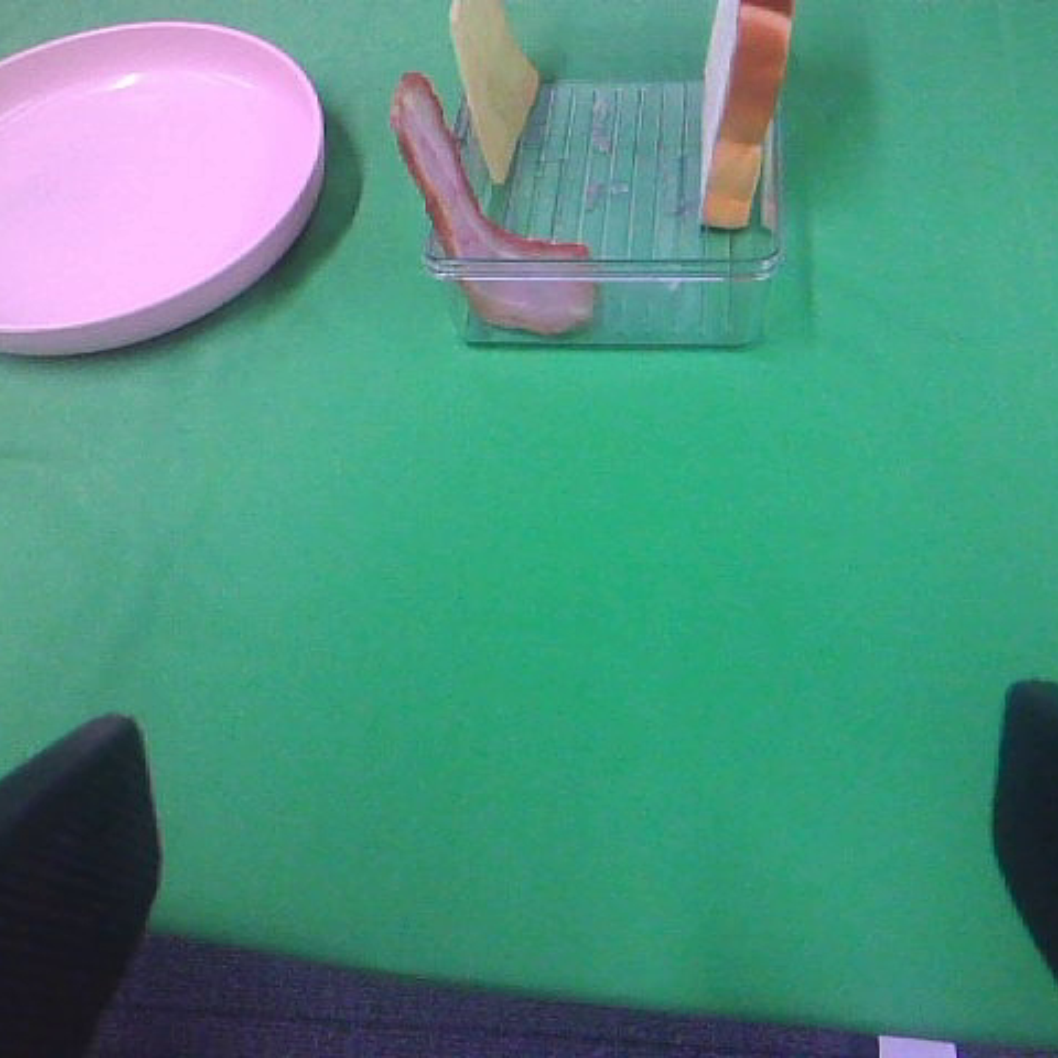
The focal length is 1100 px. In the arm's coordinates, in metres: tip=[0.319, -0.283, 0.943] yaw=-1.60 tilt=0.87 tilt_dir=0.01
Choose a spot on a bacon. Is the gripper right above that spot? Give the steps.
Bacon: pixel (545, 307)
Spot straight below the gripper: (576, 977)
Gap right in the image ≈ -0.009 m
Gap up in the image ≈ 0.235 m
Image right, in the arm's axes = (cos(yaw), sin(yaw)) = (cos(-1.60), sin(-1.60)) = (-0.029, -1.000)
Image up, in the arm's axes = (-sin(yaw), cos(yaw)) = (1.000, -0.029)
Move = gap right × image right + gap up × image up = -0.009 × (-0.029, -1.000) + 0.235 × (1.000, -0.029) = (0.235, 0.002) m
Goal = tip + move = (0.319, -0.283) + (0.235, 0.002) = (0.554, -0.281) m
Length of the move = √(0.235² + 0.002²) = 0.235 m
Lined up (within 0.02 m)? 0.235 ≥ 0.02, so no
